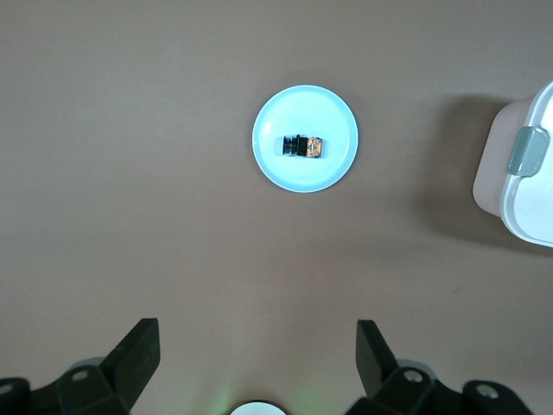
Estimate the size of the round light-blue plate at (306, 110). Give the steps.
Actual span ≈ 18.5 cm
Edge pixels: (267, 176), (342, 101)
Span in the image = sqrt((342 - 267)^2 + (176 - 101)^2) = 106 px
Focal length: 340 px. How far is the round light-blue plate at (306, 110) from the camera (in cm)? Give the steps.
Distance = focal length * actual span / span in the image = 340 * 18.5 / 106 = 59.3 cm
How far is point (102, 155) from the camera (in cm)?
62.9
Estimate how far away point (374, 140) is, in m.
0.601
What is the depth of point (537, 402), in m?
0.682
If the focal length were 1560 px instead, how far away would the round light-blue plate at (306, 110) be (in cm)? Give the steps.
Distance = focal length * actual span / span in the image = 1560 * 18.5 / 106 = 272.3 cm
